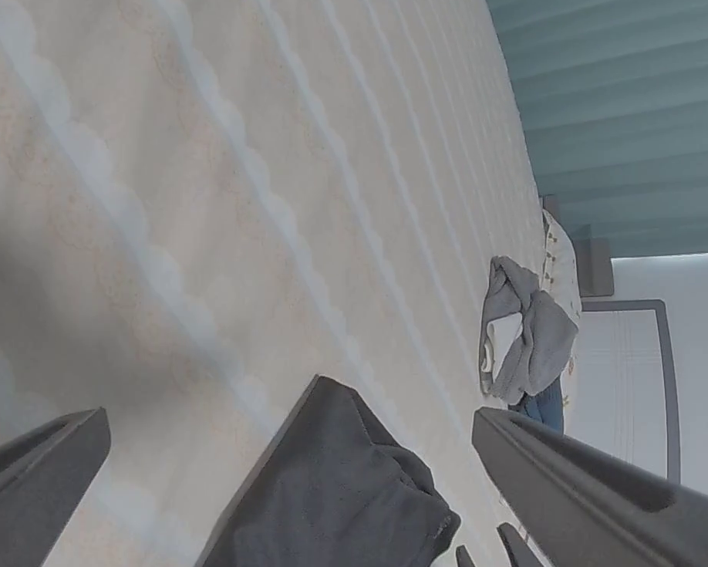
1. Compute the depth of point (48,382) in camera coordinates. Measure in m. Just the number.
0.112
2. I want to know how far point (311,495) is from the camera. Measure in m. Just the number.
0.223
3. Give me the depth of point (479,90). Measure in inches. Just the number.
26.9
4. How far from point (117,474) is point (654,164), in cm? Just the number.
188.5
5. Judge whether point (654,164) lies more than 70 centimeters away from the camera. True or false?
true
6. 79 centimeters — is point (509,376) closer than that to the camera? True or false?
true
